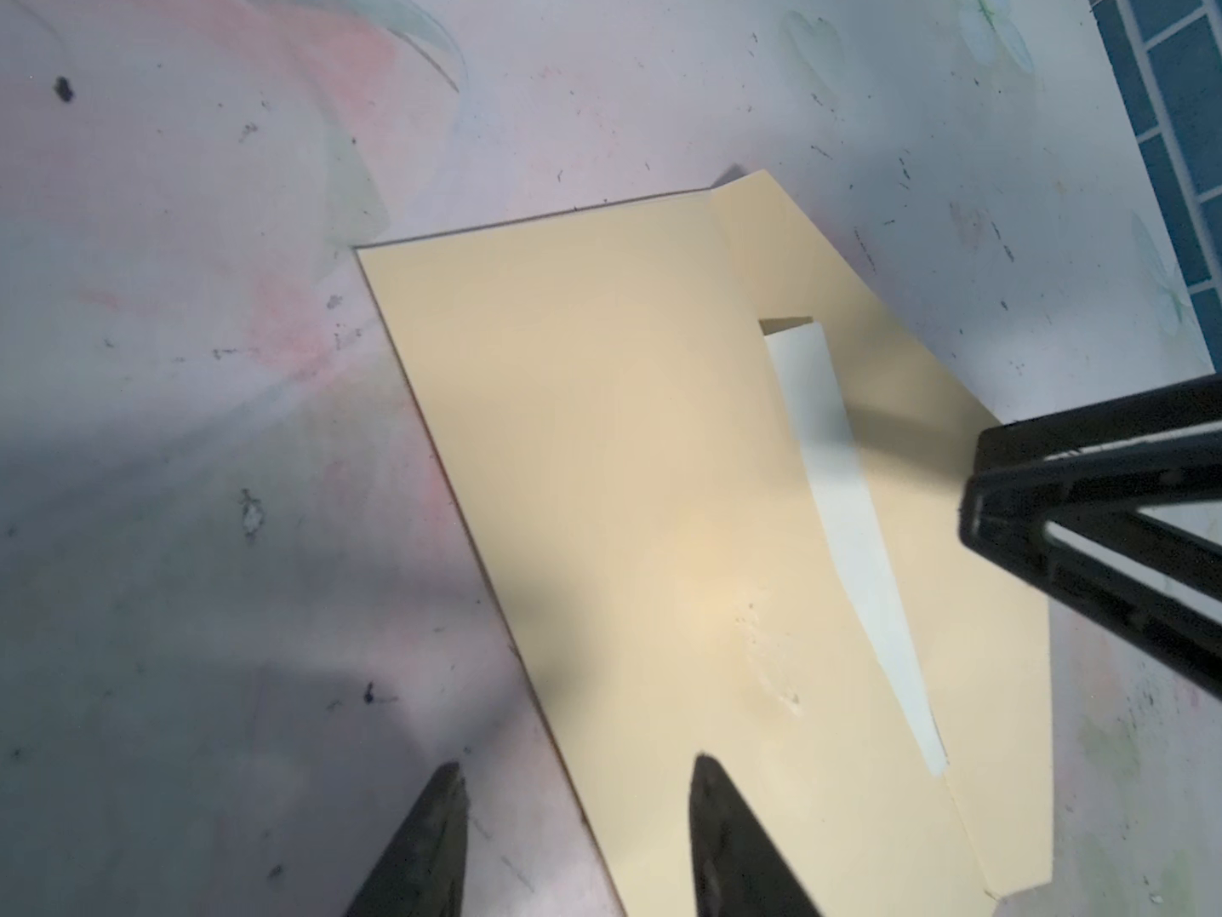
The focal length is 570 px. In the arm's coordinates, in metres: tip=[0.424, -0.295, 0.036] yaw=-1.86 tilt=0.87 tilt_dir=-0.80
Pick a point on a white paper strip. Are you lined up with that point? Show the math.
White paper strip: at (832, 479)
Going straight down, the gripper lands at: (509, 758)
Gap right in the image ≈ 0.102 m
Gap up in the image ≈ 0.063 m
Image right, in the arm's axes = (cos(yaw), sin(yaw)) = (cos(-1.86), sin(-1.86)) = (-0.285, -0.958)
Image up, in the arm's axes = (-sin(yaw), cos(yaw)) = (0.958, -0.285)
Move = gap right × image right + gap up × image up = 0.102 × (-0.285, -0.958) + 0.063 × (0.958, -0.285) = (0.031, -0.116) m
New position = tip + move = (0.424, -0.295) + (0.031, -0.116) = (0.455, -0.411) m
Length of the move = √(0.031² + (-0.116)²) = 0.120 m
Lined up (within 0.02 m)? 0.120 ≥ 0.02, so no
